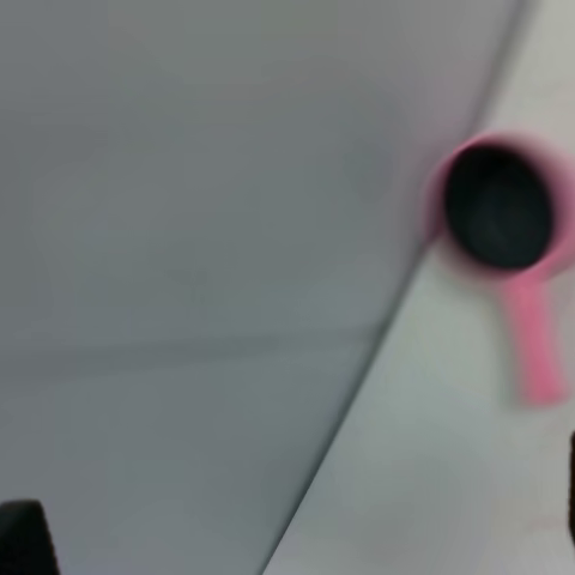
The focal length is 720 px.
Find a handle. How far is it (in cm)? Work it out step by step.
Pixel: (544, 386)
Opposite edges: (522, 278), (546, 404)
Size in pixels = √((546 - 522)² + (404 - 278)²) = 128 px
True size ≈ 8.0 cm
Depth = focal length · true size / size in pixels = 720 · 8.0 / 128 = 45.0 cm
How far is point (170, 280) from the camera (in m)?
0.393
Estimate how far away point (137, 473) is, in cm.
45.7
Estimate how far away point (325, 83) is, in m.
0.400
